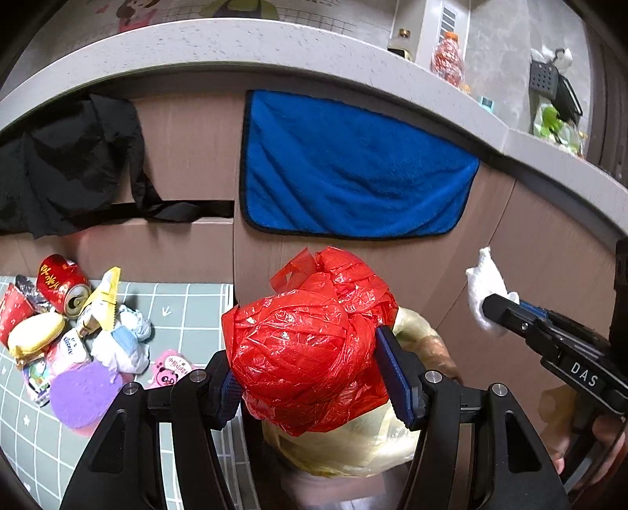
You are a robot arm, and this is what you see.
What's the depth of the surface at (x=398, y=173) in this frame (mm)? 287 mm, roughly.
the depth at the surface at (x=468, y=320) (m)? About 0.399 m from the camera.
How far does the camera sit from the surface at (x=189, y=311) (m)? 0.270 m from the camera.
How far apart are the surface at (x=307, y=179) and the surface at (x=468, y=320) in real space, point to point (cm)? I get 39.8 cm.
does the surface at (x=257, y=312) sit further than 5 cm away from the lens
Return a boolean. true
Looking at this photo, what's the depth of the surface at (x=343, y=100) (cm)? It's roughly 22.5 cm from the lens.
